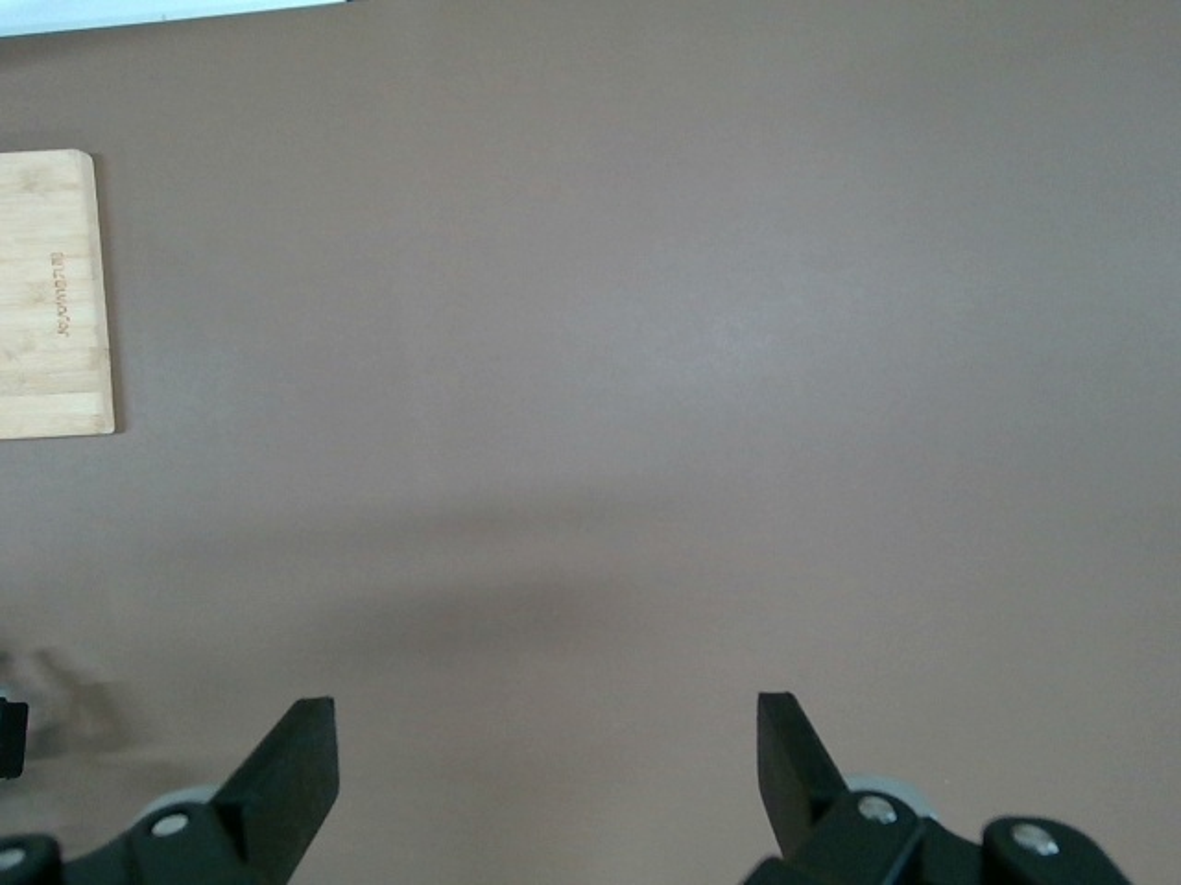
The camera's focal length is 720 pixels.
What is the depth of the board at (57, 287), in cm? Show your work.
Real span: about 23.9 cm
Opposite edges: (57, 152), (57, 436)
Span in the image = 436 - 152 = 284 px
Distance = focal length * real span / span in the image = 720 * 23.9 / 284 = 60.6 cm
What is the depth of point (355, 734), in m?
0.624
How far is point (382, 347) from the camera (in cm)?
60.5
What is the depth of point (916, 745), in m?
0.605
